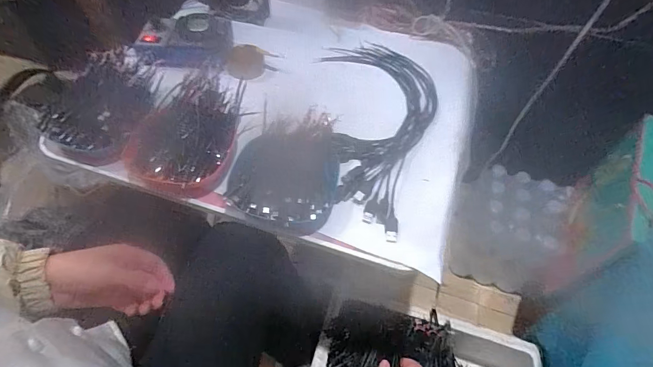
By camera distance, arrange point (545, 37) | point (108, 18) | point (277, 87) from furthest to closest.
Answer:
point (108, 18), point (545, 37), point (277, 87)

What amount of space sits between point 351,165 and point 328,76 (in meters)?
0.21

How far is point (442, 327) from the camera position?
2.406 ft

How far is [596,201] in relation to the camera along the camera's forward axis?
733mm

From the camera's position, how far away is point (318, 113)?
20.66 inches

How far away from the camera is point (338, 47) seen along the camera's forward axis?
69.9 cm

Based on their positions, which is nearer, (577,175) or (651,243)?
(651,243)

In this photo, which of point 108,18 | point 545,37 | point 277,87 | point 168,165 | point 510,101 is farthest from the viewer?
point 108,18

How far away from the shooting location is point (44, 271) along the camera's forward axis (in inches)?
14.91

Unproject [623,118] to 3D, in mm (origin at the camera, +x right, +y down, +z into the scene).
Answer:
(658, -144, 796)

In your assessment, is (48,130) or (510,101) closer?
(48,130)

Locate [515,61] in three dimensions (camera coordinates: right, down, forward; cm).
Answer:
(39.6, -25.4, 75.2)

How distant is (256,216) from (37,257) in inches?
9.17

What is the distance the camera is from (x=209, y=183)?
470 millimetres

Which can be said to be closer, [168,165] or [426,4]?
[168,165]

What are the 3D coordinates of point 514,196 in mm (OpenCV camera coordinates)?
(469, 33, 894)

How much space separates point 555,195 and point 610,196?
7.84 inches

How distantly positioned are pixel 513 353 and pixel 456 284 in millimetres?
211

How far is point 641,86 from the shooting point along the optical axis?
74.2cm

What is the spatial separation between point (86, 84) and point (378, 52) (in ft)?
1.62

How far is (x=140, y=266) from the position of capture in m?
0.43

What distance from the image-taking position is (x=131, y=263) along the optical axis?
1.411ft

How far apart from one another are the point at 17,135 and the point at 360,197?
2.603ft
